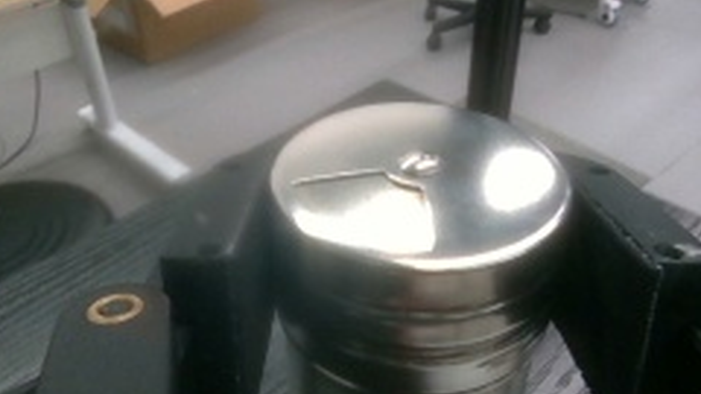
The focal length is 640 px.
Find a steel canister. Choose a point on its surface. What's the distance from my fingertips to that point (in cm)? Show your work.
Where the fingertips would meet: at (400, 222), depth ~ 11.4 cm
Steel canister: at (422, 310), depth ~ 6.6 cm
Ahead = object depth - fingertip depth = 6.6 - 11.4 = -4.8 cm
Right of the fingertips ~ -0.2 cm
Down from the fingertips ~ 0.6 cm
Straight-line distance = sqrt(ahead**2 + right**2 + down**2) = sqrt((-4.8)**2 + (-0.2)**2 + 0.6**2) = 4.8 cm
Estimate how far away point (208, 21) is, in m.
2.256
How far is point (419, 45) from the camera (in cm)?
226.2
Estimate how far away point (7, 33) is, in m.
1.489
